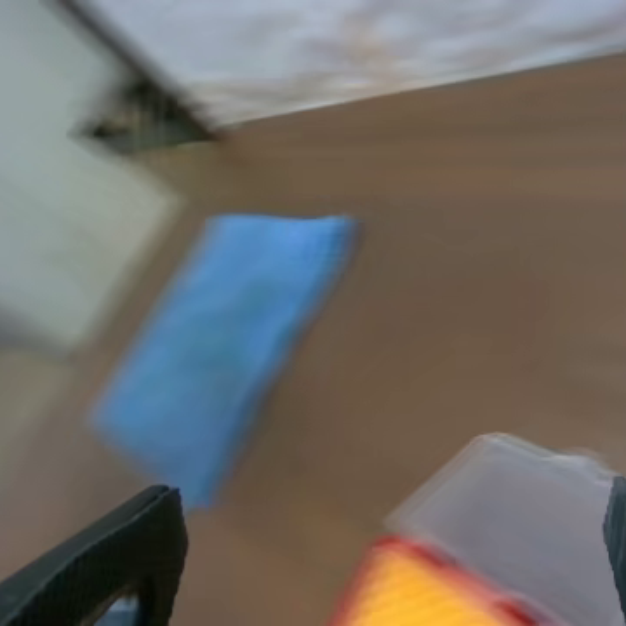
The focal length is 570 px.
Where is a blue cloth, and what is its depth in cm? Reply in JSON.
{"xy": [244, 298], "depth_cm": 64.1}
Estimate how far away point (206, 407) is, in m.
0.578
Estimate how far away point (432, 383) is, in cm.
41.6
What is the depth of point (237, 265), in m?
0.695
